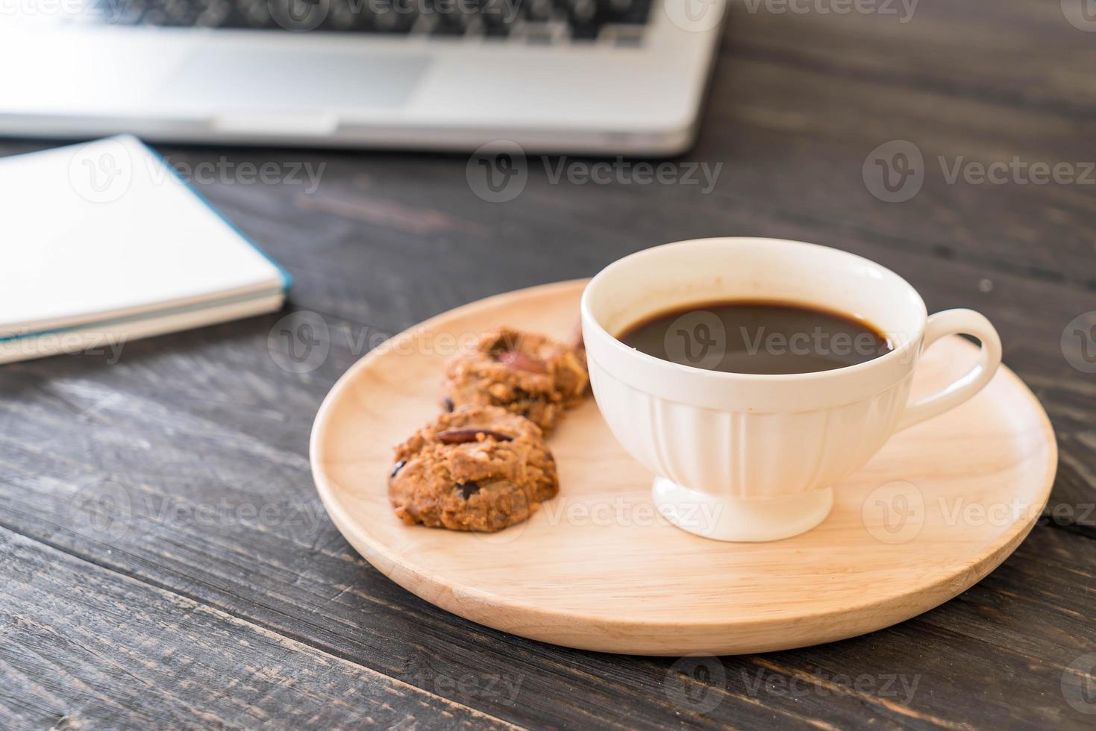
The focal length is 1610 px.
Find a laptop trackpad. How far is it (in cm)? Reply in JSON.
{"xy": [292, 79], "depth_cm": 74.1}
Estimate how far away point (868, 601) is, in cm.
40.9
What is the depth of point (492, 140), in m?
0.70
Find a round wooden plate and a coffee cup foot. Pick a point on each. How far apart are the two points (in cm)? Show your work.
Round wooden plate: pixel (656, 561), depth: about 43.4 cm
Coffee cup foot: pixel (742, 512), depth: about 44.1 cm
Gap across the image: about 2.7 cm
Depth gap = 44.1 - 43.4 = 0.7 cm
Total distance = sqrt(gap across the image^2 + depth gap^2) = sqrt(2.7^2 + 0.7^2) = 2.8 cm
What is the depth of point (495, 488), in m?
0.45
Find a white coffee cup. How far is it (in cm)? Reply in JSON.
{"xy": [753, 415], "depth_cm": 41.2}
